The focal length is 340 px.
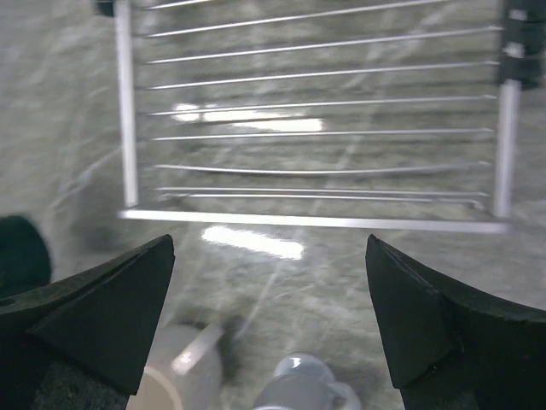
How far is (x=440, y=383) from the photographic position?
78 millimetres

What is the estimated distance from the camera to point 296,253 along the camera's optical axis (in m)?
0.340

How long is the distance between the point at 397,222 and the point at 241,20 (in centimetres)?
24.5

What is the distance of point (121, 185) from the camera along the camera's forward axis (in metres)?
0.387

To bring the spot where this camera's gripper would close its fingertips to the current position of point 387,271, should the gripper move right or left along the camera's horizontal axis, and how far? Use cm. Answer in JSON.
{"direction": "right", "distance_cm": 4.3}

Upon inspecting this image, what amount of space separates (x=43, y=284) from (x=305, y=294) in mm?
259

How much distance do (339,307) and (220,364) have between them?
0.144m

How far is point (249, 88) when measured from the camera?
331mm

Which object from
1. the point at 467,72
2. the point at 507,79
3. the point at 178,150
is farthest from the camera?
the point at 178,150

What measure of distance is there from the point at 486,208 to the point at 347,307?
155mm

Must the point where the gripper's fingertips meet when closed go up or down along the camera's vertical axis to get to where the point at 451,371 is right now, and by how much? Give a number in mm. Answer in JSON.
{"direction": "down", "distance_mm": 18}

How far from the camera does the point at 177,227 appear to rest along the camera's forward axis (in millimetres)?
374

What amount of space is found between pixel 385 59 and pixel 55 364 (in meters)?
0.310

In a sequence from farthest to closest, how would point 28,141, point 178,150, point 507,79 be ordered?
point 28,141, point 178,150, point 507,79

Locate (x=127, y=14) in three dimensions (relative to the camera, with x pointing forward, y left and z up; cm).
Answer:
(28.5, 13.1, 16.2)

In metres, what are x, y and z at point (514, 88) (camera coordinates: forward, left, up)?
(0.216, -0.153, 0.075)

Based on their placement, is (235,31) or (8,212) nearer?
(235,31)

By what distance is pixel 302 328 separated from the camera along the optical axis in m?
0.349

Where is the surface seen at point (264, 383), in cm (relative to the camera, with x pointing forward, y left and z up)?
(36.9, 1.6, -19.9)

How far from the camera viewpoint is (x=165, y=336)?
0.340 metres

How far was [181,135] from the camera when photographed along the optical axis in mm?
358

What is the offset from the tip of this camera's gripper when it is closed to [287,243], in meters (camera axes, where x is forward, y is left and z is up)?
(0.192, -0.014, -0.023)

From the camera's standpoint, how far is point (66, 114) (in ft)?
1.299

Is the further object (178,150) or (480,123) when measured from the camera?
(178,150)

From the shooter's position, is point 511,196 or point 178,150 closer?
point 511,196

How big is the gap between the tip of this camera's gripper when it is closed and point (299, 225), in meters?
0.187
